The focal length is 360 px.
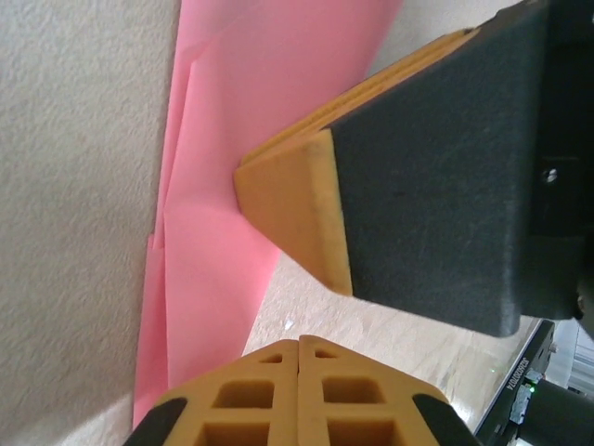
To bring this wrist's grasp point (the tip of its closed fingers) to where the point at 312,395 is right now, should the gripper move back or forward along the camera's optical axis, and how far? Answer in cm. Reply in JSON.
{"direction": "back", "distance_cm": 3.0}

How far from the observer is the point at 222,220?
0.098 m

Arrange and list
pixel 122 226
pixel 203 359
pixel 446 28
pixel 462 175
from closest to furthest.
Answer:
pixel 462 175 < pixel 122 226 < pixel 203 359 < pixel 446 28

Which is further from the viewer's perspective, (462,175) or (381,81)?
(381,81)

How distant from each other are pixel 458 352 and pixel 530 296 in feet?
0.646

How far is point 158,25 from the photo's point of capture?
7.7cm

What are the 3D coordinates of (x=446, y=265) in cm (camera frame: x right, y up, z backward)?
(2.9, -0.8, -6.8)

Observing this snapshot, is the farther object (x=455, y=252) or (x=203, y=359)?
(x=203, y=359)

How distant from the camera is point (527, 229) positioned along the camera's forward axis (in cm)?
6.7

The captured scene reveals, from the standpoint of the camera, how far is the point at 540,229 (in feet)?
0.222

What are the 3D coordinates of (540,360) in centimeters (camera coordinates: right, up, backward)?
(27.6, -15.6, -39.9)

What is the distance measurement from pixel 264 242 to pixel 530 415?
1.210 ft

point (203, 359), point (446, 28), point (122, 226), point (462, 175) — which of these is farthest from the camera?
point (446, 28)

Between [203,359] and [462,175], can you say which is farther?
[203,359]

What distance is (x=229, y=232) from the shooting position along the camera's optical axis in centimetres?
10.1

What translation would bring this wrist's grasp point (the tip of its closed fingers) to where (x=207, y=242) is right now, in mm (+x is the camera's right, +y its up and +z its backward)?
(-24, 28, -3)

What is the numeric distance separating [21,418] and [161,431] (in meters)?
0.043

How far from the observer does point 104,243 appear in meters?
0.079

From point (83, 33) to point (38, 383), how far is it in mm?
72

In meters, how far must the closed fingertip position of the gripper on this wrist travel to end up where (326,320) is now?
0.046

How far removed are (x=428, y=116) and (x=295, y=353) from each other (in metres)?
0.056

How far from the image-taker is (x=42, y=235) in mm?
71

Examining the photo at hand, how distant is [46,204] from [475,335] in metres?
0.278

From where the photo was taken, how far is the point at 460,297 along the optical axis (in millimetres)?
71

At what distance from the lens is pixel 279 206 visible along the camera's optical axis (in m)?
0.082

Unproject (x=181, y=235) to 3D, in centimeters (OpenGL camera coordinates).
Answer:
(-2.8, -0.4, -9.1)

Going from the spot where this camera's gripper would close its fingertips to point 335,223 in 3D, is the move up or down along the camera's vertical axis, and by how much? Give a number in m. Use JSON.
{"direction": "up", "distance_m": 0.034}
